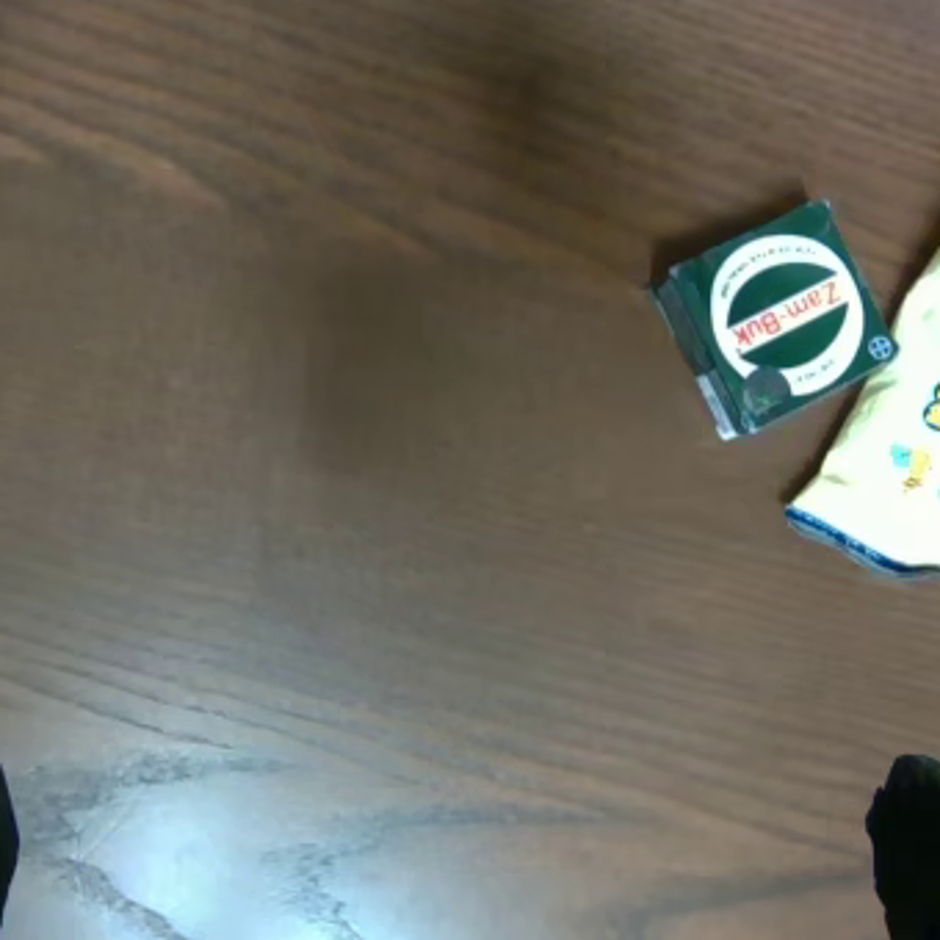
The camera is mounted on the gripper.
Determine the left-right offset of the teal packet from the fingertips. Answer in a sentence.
It's 114 mm to the right.
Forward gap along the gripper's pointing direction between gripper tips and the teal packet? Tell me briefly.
Still 231 mm.
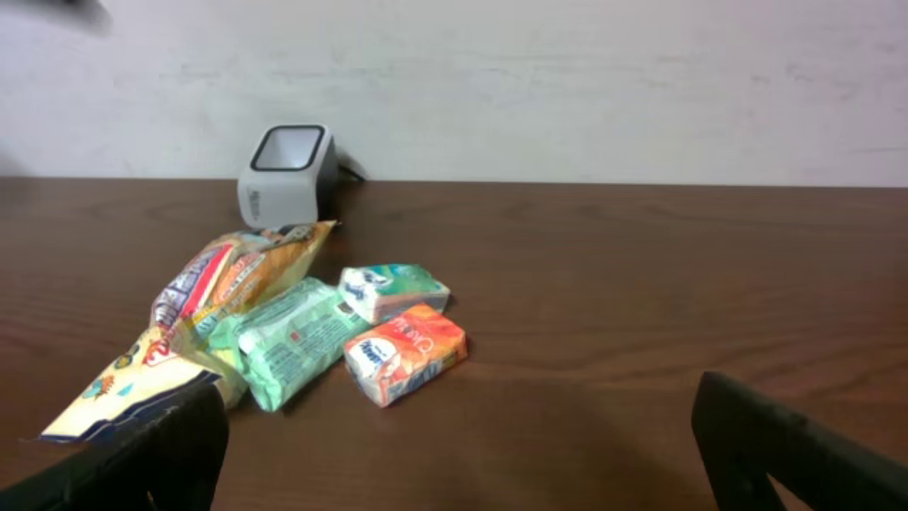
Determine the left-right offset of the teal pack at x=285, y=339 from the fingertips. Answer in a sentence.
It's 110 mm to the left.
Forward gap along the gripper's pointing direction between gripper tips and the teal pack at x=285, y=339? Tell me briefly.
Still 180 mm.
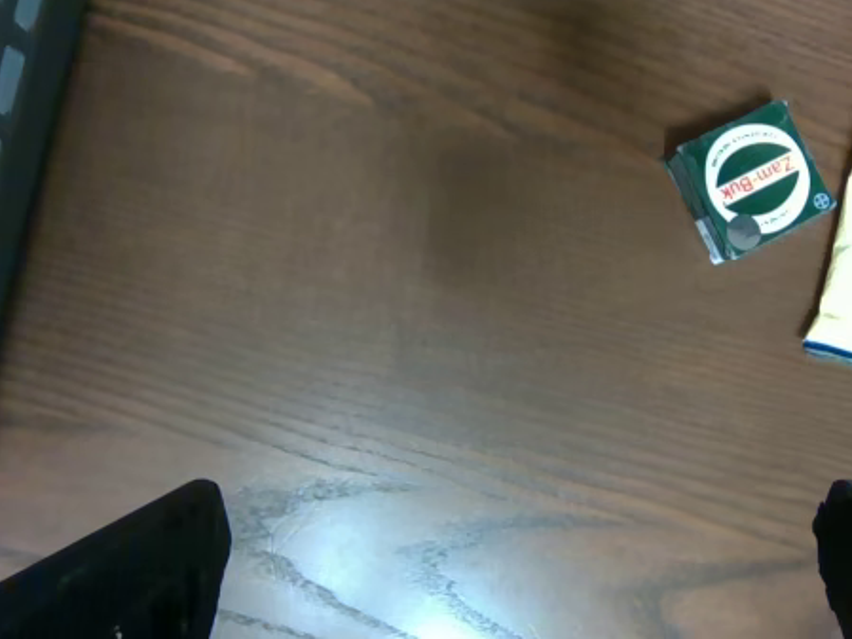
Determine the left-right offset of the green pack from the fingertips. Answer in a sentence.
It's 112 mm to the right.
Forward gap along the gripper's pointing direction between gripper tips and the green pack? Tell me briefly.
Still 231 mm.
